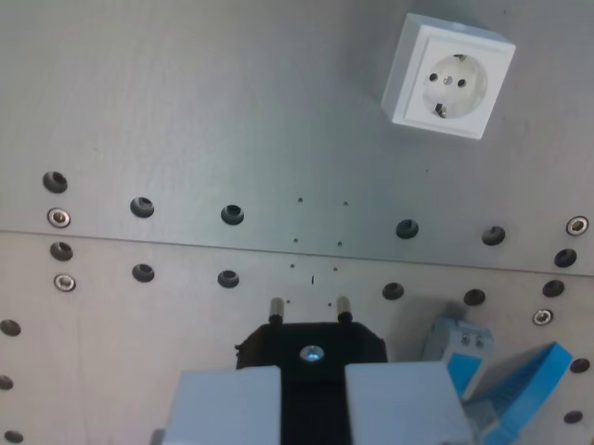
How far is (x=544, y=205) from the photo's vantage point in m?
0.442

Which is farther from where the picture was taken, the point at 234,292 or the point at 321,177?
the point at 234,292

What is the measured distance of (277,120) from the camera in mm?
408

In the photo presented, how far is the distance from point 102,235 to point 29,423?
0.756 feet

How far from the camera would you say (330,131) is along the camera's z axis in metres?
0.412

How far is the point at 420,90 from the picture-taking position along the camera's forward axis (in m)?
0.348

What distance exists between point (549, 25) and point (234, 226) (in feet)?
0.872

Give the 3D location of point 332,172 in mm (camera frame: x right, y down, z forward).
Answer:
(26, -47, 427)

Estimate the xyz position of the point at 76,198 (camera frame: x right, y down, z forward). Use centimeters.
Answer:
(-17.1, -2.7, 43.7)

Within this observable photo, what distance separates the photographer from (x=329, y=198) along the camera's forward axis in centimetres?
43.8

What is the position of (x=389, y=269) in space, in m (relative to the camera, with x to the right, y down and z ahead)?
(0.076, 0.029, 0.469)

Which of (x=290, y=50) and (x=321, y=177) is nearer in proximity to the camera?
(x=290, y=50)

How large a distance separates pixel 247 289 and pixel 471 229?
19.1 centimetres

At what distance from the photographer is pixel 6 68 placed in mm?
391

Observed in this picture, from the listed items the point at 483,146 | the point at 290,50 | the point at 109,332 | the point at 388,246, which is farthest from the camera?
the point at 109,332

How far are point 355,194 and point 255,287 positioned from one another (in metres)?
0.119

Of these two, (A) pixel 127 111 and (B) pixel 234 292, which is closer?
(A) pixel 127 111

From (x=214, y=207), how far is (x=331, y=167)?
97mm

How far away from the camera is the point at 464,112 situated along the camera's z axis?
35.8 centimetres

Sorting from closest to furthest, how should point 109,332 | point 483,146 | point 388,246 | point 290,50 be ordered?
point 290,50
point 483,146
point 388,246
point 109,332

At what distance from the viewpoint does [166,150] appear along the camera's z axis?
1.373 ft

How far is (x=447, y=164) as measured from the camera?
425 millimetres

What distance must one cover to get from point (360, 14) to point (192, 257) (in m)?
0.226
